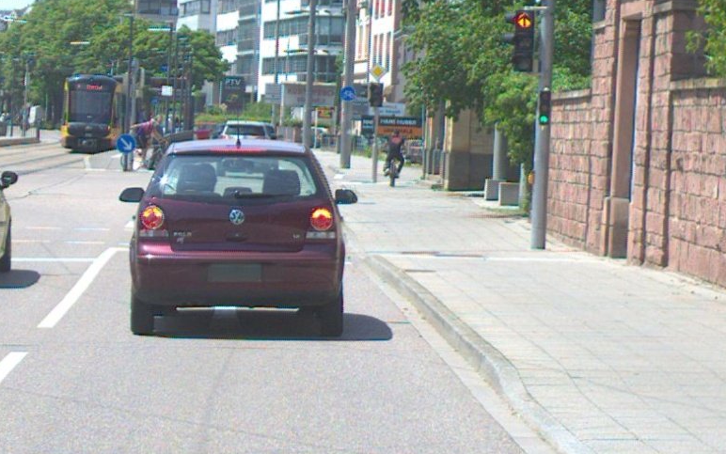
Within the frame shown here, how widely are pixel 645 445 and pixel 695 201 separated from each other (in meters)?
19.0

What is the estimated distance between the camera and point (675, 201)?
35.7 m

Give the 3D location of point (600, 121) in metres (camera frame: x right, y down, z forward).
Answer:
(3.30, -1.45, 44.92)

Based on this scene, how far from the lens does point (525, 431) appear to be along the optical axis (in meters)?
16.4

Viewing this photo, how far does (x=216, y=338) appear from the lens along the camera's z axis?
76.3 feet

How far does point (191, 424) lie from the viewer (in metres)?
16.5

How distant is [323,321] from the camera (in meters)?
25.0

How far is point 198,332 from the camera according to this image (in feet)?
77.7

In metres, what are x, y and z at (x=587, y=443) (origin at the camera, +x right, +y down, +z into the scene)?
(1.09, 1.04, 15.67)

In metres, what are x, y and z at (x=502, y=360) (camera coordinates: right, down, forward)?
(0.92, 0.87, 21.19)

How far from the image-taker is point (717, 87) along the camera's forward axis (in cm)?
3315

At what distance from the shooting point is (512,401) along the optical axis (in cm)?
1824

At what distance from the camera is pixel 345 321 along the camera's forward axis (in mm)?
24964
